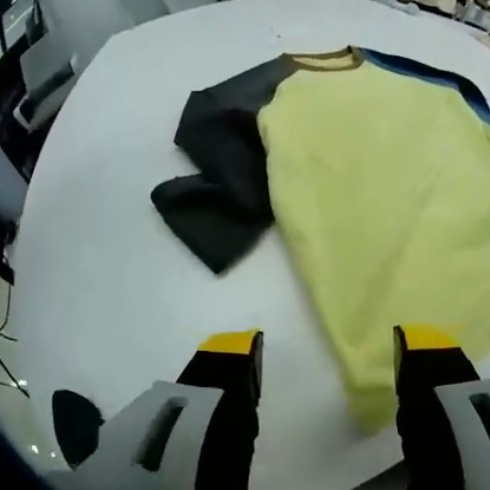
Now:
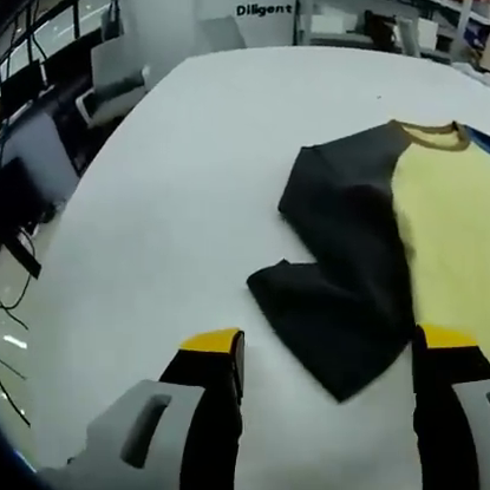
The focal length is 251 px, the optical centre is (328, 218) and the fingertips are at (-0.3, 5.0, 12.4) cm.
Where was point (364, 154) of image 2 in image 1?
[249, 86]
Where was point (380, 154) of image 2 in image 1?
[264, 83]
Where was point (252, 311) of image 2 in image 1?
[157, 223]
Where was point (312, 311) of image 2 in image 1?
[194, 207]
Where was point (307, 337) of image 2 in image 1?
[192, 227]
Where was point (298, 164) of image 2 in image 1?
[188, 105]
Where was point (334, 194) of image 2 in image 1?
[218, 122]
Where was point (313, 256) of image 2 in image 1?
[199, 169]
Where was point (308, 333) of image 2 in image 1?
[193, 224]
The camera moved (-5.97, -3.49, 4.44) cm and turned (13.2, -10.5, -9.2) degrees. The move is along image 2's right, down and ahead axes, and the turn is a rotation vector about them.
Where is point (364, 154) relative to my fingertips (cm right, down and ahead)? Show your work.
In image 1: (249, 86)
Lens distortion: too large to triangulate
Depth by eye ≈ 26.1 cm
Right of the camera ≈ 3.9 cm
Down from the camera ≈ -6.9 cm
Offset = (right, down, depth) - fingertips = (3.9, -6.9, 26.1) - (-0.3, 5.0, 12.4) = (4.2, -11.9, 13.7) cm
Would closing now pinch that exact spot? no
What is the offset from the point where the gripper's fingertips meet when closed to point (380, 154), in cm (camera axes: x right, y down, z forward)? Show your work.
In image 1: (264, 83)
Lens distortion: too large to triangulate
Depth by eye ≈ 26.8 cm
Right of the camera ≈ 5.9 cm
Down from the camera ≈ -7.1 cm
Offset = (right, down, depth) - fingertips = (5.9, -7.1, 26.8) - (-0.3, 5.0, 12.4) = (6.2, -12.1, 14.4) cm
Would closing now pinch that exact spot? no
